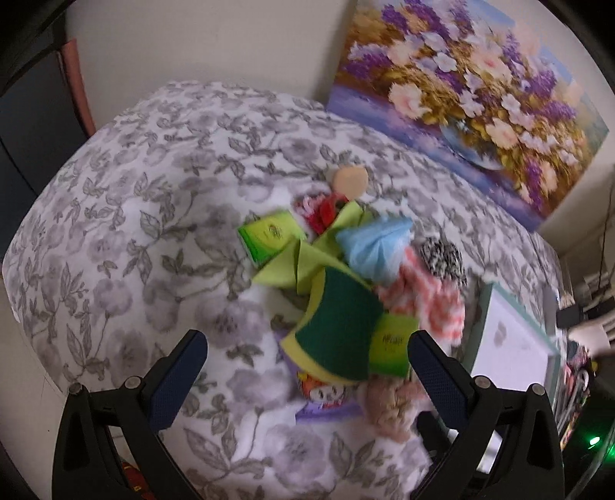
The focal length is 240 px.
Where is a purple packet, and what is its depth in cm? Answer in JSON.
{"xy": [329, 403], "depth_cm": 17.8}
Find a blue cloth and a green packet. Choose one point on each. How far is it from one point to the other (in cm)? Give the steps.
Blue cloth: pixel (374, 247), depth ≈ 21.8 cm
Green packet: pixel (265, 237), depth ≈ 24.5 cm
Difference across the image ≈ 10.9 cm
Depth difference = 24.5 − 21.8 = 2.7 cm
Straight-line distance = √(difference across the image² + depth difference²) = √(10.9² + 2.7²) = 11.2 cm
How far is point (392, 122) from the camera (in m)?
0.388
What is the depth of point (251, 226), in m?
0.250
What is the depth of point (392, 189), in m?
0.323
